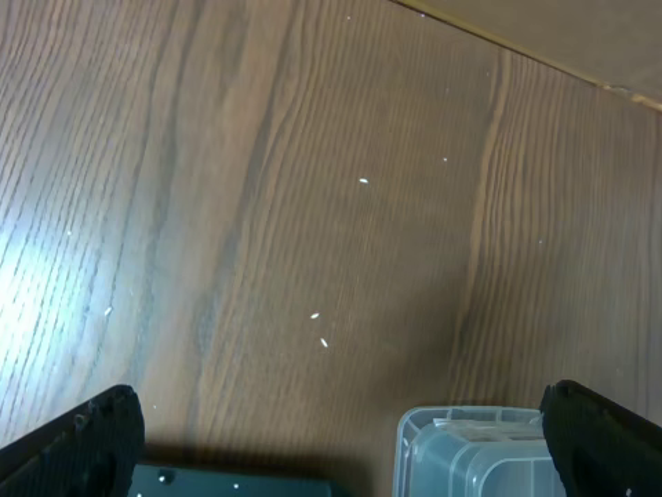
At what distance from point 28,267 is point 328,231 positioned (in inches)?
7.97

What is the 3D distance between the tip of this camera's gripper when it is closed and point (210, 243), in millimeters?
244

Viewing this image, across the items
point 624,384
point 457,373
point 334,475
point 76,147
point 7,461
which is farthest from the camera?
point 624,384

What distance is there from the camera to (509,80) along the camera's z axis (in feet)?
1.33

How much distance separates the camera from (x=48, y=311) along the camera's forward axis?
0.951ft

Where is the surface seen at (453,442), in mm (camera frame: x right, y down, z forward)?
(83, 131, 300)

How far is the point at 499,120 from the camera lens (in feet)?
1.30

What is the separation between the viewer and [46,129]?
0.30 m

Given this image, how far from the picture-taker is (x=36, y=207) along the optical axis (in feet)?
0.96

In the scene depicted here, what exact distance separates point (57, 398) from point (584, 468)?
0.31 m

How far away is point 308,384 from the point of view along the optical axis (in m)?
0.33

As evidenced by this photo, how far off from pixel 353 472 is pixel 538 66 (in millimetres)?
391

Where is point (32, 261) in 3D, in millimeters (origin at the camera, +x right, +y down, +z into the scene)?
(-192, 8, 290)

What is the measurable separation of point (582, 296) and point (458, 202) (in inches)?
5.87

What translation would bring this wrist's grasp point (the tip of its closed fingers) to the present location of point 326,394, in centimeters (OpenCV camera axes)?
(-0.4, 7.4, 23.6)

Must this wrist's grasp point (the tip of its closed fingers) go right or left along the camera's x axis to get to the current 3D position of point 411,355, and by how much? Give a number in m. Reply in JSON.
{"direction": "right", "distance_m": 0.063}

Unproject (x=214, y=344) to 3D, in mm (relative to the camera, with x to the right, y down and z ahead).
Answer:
(-81, 67, 314)

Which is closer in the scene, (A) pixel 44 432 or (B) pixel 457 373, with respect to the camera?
(A) pixel 44 432

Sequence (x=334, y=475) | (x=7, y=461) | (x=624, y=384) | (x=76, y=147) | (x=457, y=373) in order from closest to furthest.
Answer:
1. (x=7, y=461)
2. (x=76, y=147)
3. (x=334, y=475)
4. (x=457, y=373)
5. (x=624, y=384)

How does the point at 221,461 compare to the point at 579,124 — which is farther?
the point at 579,124

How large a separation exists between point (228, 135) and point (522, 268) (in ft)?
0.88

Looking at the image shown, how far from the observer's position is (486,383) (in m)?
0.37

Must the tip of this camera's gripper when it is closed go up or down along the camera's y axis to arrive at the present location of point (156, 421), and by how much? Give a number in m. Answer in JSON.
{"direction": "down", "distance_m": 0.082}

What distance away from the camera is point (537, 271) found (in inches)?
15.41

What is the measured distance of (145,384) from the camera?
30.0cm

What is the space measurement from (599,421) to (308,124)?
0.31m

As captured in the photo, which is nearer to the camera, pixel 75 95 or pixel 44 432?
pixel 44 432
